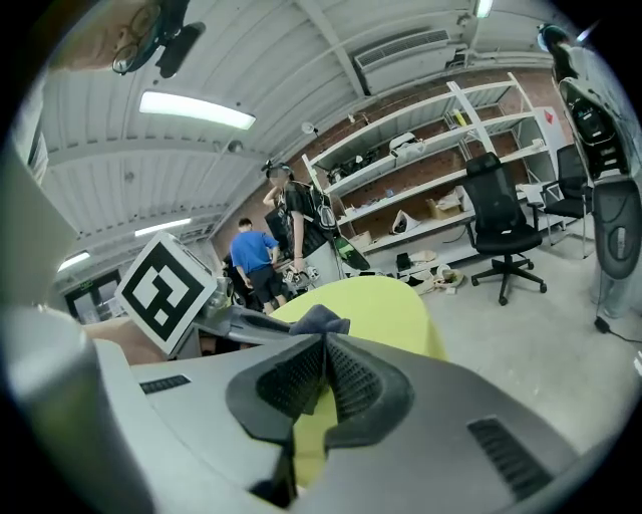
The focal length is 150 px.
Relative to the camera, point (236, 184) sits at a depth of 315cm.
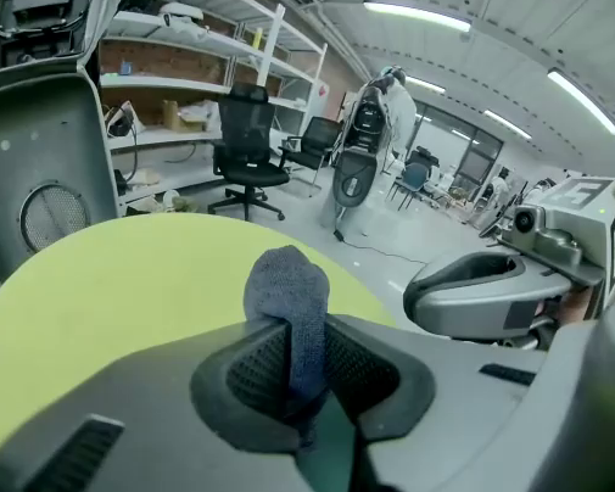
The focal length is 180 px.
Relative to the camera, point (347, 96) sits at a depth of 420cm.
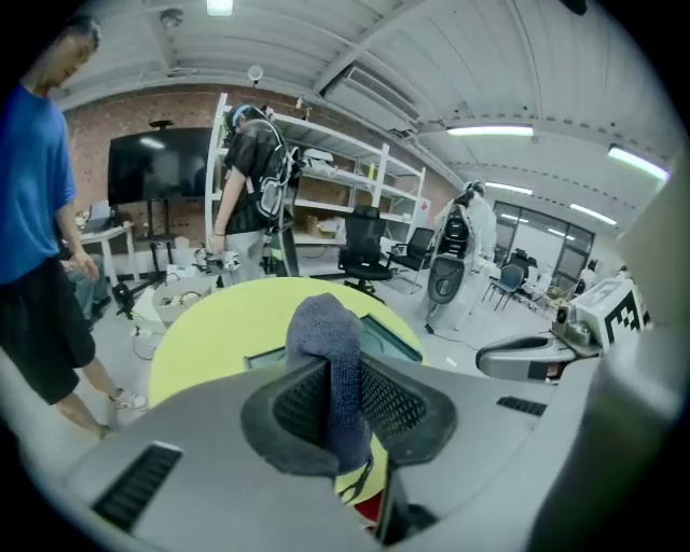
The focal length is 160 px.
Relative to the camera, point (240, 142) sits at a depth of 58cm.
